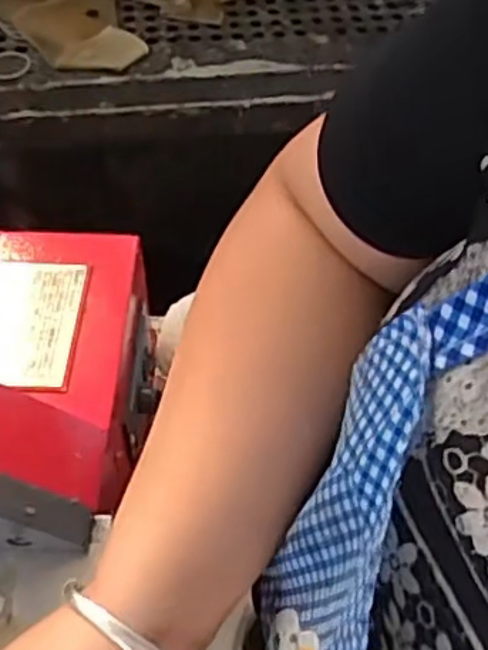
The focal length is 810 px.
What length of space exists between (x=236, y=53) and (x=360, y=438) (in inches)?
26.30

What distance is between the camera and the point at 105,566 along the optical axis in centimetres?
33.4

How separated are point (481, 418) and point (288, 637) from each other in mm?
146

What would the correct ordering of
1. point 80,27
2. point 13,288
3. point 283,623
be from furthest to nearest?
1. point 80,27
2. point 13,288
3. point 283,623

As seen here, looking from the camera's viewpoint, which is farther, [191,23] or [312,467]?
[191,23]

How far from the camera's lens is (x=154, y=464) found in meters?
0.344

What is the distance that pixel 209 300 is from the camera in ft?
1.226

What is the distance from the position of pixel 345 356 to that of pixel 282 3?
0.686 m

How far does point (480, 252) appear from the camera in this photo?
254 millimetres

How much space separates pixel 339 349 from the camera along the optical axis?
14.23 inches

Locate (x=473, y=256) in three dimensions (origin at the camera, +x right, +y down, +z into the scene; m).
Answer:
(0.073, -0.022, 0.256)

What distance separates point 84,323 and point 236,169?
0.994 m

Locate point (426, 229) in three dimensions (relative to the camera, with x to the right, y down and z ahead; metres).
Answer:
(0.074, -0.039, 0.327)

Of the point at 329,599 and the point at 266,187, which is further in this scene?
the point at 266,187

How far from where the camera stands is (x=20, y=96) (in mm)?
807

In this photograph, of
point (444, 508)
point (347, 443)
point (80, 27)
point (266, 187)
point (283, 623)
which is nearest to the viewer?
point (444, 508)

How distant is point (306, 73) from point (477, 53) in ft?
1.894

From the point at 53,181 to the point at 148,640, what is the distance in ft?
3.750

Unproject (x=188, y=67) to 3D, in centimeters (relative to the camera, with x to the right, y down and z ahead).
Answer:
(-5.8, -27.0, 83.6)

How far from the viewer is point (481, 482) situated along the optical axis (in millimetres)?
235

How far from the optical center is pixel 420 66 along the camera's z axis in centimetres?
31.2

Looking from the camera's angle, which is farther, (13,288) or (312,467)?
(13,288)

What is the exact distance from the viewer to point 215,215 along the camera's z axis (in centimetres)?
154.1
